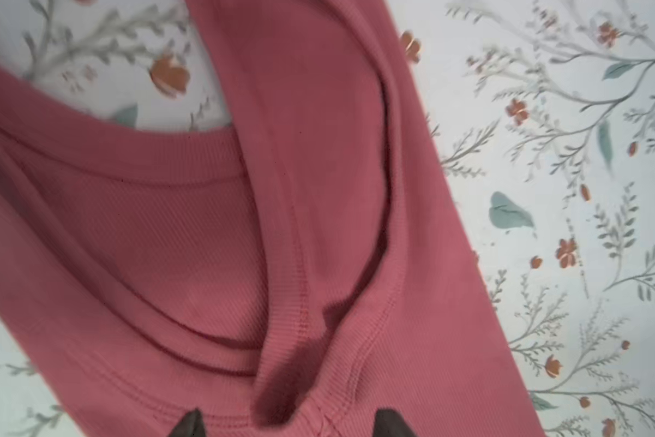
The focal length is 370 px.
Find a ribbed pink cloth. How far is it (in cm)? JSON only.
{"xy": [244, 271], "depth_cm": 15.5}
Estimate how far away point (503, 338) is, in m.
0.194
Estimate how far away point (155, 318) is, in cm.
14.4
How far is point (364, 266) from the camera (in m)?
0.168
